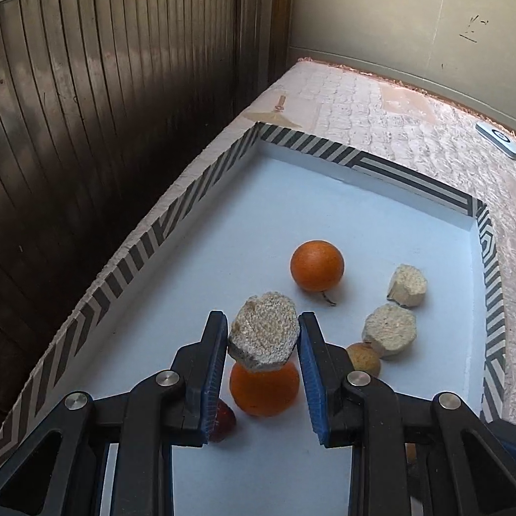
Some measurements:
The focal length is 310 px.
Question: How much jaw opening does the pale rough chunk at (x=262, y=336) require?
Answer: 1.0 in.

Question: How far from the camera would you say the white tray is?
Answer: 4.4 in.

Question: Camera distance of the dark red fruit at (x=224, y=421)?
Answer: 4.9 in.

Question: Kindly provide the distance between the white tray at (x=259, y=499) and the pale rough chunk at (x=262, y=336).
Answer: 3.6 in.

Question: How far does the dark red fruit at (x=224, y=421) sit from the tan round fruit at (x=362, y=354)?
Answer: 3.0 in.

